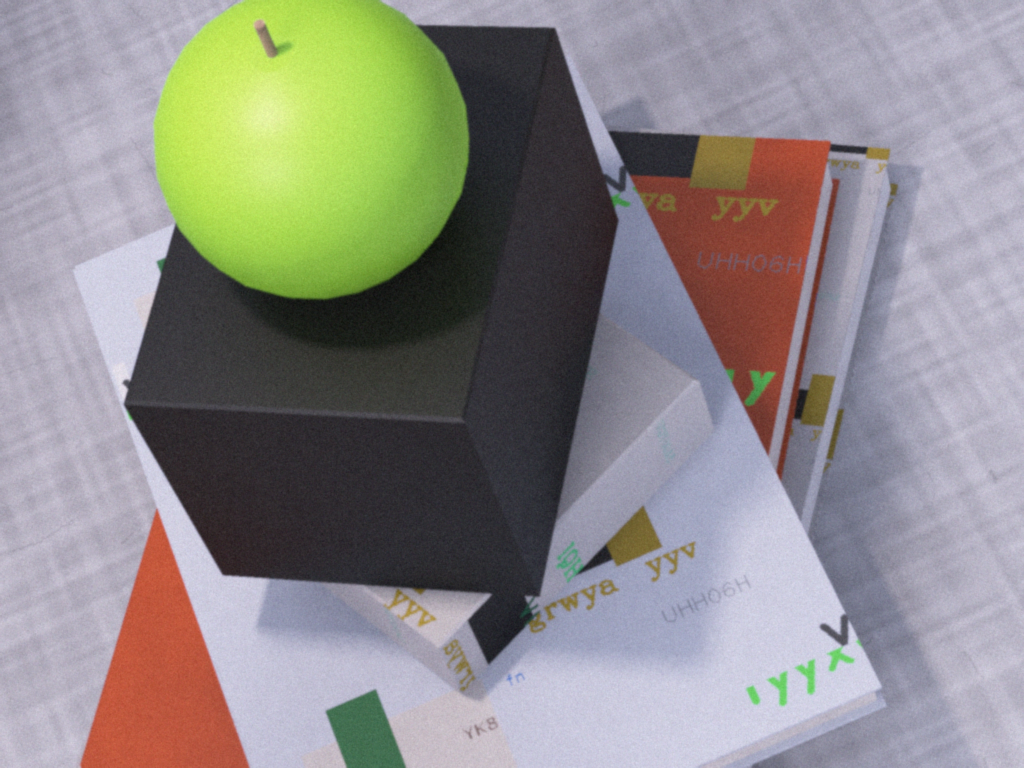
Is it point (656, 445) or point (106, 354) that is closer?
point (656, 445)

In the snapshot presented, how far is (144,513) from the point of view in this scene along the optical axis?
0.93 metres

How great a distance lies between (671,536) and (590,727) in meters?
0.05

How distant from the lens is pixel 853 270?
0.90 meters

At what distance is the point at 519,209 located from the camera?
30.43 inches

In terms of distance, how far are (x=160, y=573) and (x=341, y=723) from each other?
0.07 meters

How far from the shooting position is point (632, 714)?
2.663ft

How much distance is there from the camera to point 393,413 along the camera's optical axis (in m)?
0.74

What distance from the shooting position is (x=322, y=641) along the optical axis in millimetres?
841

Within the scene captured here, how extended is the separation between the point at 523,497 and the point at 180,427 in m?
0.08

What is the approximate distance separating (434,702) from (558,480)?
6.2 centimetres

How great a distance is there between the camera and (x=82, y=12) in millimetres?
1031

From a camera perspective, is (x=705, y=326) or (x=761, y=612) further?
(x=705, y=326)

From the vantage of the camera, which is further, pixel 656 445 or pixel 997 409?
pixel 997 409

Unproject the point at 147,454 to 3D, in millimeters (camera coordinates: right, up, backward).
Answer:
(-93, -18, -882)

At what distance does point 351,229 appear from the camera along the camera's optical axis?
28.50 inches

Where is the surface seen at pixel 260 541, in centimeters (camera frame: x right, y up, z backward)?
(-5.9, -3.7, -80.7)

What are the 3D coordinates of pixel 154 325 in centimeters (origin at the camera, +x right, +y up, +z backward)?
(-8.0, 1.3, -77.2)

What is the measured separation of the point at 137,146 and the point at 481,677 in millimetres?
244

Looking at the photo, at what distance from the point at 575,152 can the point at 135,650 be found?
6.71 inches

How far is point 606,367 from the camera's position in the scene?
32.92 inches
